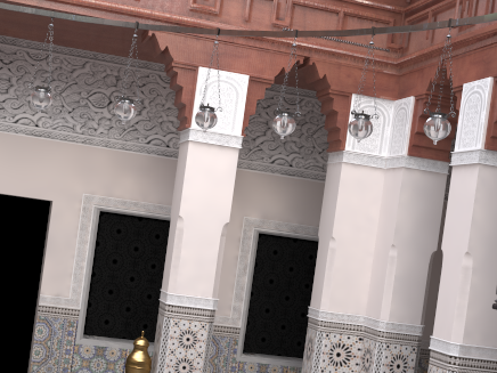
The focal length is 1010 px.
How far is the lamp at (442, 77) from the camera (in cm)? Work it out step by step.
Edge pixels: (448, 24), (447, 136)
Physical span ≈ 33.1 cm
Apparent span = sqrt((448 - 447)^2 + (136 - 24)^2) = 112 px
Distance = focal length * physical span / apparent span = 1010 * 33.1 / 112 = 298.5 cm
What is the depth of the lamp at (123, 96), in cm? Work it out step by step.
Edge pixels: (136, 23), (130, 121)
Physical span ≈ 35.6 cm
Apparent span = sqrt((136 - 130)^2 + (121 - 23)^2) = 98 px
Distance = focal length * physical span / apparent span = 1010 * 35.6 / 98 = 366.9 cm
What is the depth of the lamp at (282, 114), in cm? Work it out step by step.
Edge pixels: (297, 30), (275, 133)
Physical span ≈ 35.6 cm
Apparent span = sqrt((297 - 275)^2 + (133 - 30)^2) = 105 px
Distance = focal length * physical span / apparent span = 1010 * 35.6 / 105 = 342.4 cm
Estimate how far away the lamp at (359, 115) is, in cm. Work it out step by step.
Edge pixels: (374, 29), (349, 135)
Physical span ≈ 34.7 cm
Apparent span = sqrt((374 - 349)^2 + (135 - 29)^2) = 109 px
Distance = focal length * physical span / apparent span = 1010 * 34.7 / 109 = 321.5 cm
